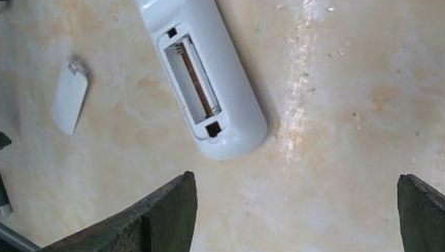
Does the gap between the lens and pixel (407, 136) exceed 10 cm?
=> yes
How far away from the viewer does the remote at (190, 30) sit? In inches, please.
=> 9.4 in
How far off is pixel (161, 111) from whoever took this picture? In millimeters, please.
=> 296 mm
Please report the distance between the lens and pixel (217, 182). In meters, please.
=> 0.279 m
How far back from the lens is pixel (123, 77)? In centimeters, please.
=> 31.1 cm
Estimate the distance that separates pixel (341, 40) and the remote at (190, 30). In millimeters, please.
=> 80 mm
